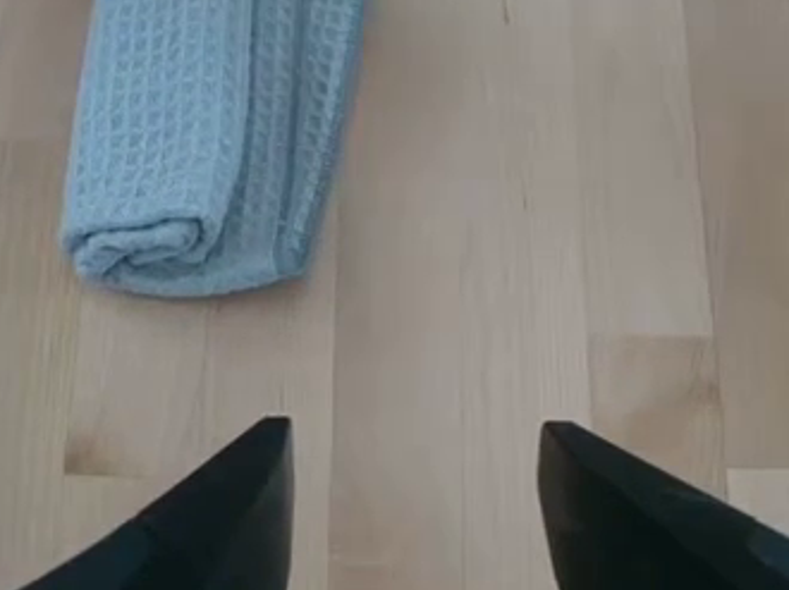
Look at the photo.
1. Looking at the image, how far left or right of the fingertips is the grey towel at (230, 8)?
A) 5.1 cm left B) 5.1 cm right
A
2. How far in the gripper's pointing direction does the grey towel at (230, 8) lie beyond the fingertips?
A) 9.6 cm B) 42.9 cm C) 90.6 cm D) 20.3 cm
D
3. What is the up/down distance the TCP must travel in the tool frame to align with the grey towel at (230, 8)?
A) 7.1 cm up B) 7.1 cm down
A
